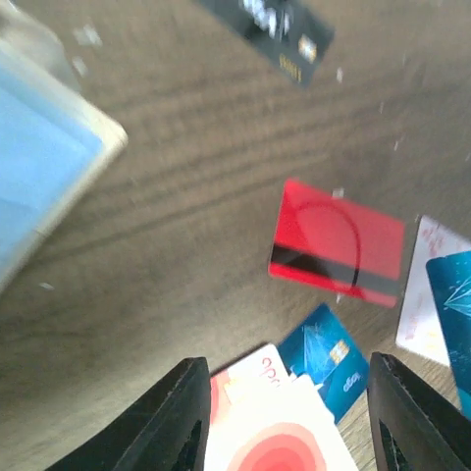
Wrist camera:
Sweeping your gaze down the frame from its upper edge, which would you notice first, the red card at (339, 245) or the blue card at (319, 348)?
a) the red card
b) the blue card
a
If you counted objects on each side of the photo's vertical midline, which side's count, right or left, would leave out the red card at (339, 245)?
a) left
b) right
a
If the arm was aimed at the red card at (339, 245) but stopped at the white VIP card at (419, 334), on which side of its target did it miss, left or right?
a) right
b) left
a
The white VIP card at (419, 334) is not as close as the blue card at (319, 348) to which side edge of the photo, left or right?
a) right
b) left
b
